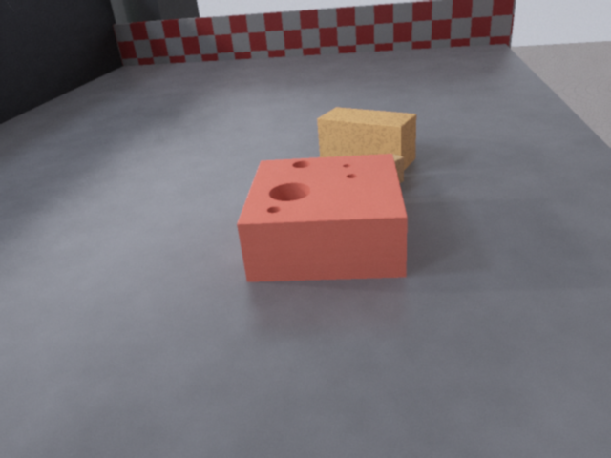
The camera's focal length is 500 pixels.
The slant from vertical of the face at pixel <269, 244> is 0°.
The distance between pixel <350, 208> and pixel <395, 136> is 19.2 cm.
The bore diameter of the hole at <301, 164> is 1.8 cm.
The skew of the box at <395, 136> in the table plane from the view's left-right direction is 31°.
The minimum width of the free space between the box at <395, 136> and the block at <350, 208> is 7.3 cm.
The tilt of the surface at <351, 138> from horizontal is 90°.
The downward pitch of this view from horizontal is 29°.
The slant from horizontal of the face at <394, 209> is 0°.
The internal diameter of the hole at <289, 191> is 3.6 cm.
